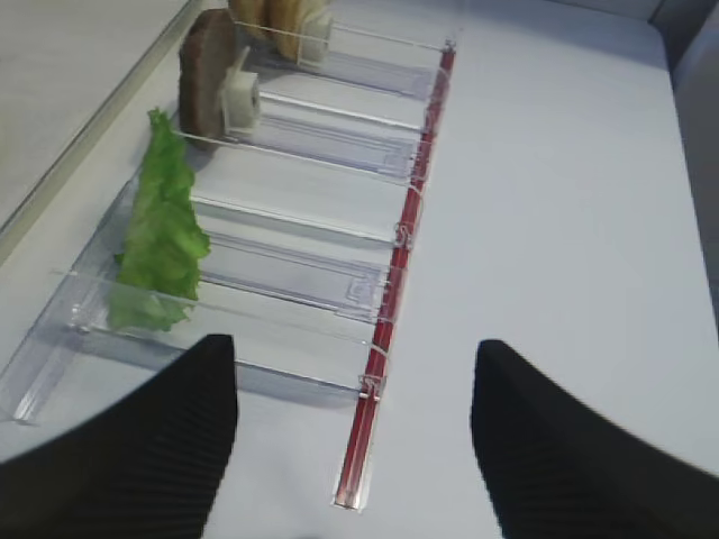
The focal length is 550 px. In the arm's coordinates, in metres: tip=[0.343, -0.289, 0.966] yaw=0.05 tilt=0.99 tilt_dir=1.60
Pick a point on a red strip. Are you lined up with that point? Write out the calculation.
Red strip: pixel (387, 327)
Where the gripper would land if lowered vertically: (345, 513)
Gap right in the picture ≈ 0.022 m
Gap up in the picture ≈ 0.101 m
Picture right, in the arm's axes = (cos(yaw), sin(yaw)) = (cos(0.05), sin(0.05)) = (0.999, 0.050)
Picture up, in the arm's axes = (-sin(yaw), cos(yaw)) = (-0.050, 0.999)
Move = gap right × picture right + gap up × picture up = 0.022 × (0.999, 0.050) + 0.101 × (-0.050, 0.999) = (0.017, 0.102) m
Goal = tip + move = (0.343, -0.289) + (0.017, 0.102) = (0.360, -0.187) m
Distance to move = √(0.017² + 0.102²) = 0.103 m
Lined up (within 0.02 m)? 0.103 ≥ 0.02, so no
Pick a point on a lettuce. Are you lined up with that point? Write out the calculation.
Lettuce: pixel (157, 237)
Where the gripper would land if lowered vertically: (345, 513)
Gap right in the picture ≈ -0.097 m
Gap up in the picture ≈ 0.112 m
Picture right, in the arm's axes = (cos(yaw), sin(yaw)) = (cos(0.05), sin(0.05)) = (0.999, 0.050)
Picture up, in the arm's axes = (-sin(yaw), cos(yaw)) = (-0.050, 0.999)
Move = gap right × picture right + gap up × picture up = -0.097 × (0.999, 0.050) + 0.112 × (-0.050, 0.999) = (-0.103, 0.107) m
Goal = tip + move = (0.343, -0.289) + (-0.103, 0.107) = (0.240, -0.182) m
Distance to move = √((-0.103)² + 0.107²) = 0.149 m
Lined up (within 0.02 m)? 0.149 ≥ 0.02, so no
